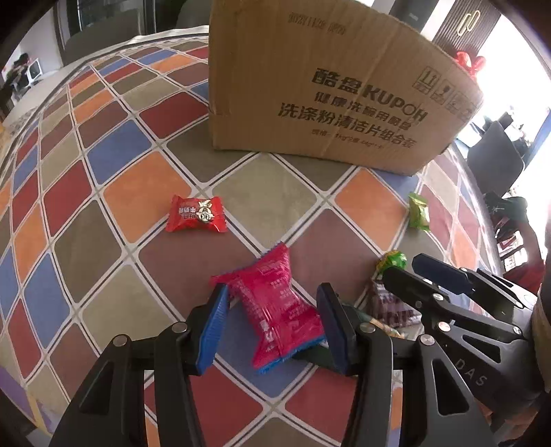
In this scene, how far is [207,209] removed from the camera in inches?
5.65

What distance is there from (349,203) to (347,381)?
152 millimetres

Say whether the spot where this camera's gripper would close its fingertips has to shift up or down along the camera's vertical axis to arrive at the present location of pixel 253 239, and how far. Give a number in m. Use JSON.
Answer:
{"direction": "up", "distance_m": 0.030}

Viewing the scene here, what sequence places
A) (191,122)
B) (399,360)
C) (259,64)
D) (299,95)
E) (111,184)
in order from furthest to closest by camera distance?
(191,122), (111,184), (299,95), (259,64), (399,360)

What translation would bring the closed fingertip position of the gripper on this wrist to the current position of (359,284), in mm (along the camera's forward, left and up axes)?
(26, -69, -5)

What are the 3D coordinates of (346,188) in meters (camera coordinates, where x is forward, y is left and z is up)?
(0.189, -0.069, 0.043)

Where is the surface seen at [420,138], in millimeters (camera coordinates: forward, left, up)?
(149, -139, 90)

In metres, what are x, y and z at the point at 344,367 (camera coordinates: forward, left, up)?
(0.064, -0.026, -0.050)

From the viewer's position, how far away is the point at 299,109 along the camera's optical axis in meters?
0.14

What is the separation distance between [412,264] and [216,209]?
0.17 metres

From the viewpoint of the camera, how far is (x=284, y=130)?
156 mm

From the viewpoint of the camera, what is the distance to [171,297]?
13.0cm

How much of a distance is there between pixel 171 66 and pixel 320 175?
308mm

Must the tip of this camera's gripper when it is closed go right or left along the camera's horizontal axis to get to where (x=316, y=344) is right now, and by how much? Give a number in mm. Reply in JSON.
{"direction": "right", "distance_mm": 28}

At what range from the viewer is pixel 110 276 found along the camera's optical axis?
124 mm

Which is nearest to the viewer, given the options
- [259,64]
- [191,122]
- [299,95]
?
[259,64]

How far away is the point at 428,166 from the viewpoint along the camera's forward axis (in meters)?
0.24

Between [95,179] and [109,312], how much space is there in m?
0.13

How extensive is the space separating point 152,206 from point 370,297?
189 millimetres

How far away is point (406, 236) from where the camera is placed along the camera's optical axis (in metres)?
0.18

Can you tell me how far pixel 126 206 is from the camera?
0.478ft

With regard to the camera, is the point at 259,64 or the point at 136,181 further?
the point at 136,181

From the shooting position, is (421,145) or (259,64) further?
(421,145)

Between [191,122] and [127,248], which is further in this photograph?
[191,122]

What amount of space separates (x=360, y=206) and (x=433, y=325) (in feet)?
0.42

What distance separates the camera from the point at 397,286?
12.2 centimetres

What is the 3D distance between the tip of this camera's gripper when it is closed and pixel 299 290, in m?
0.03
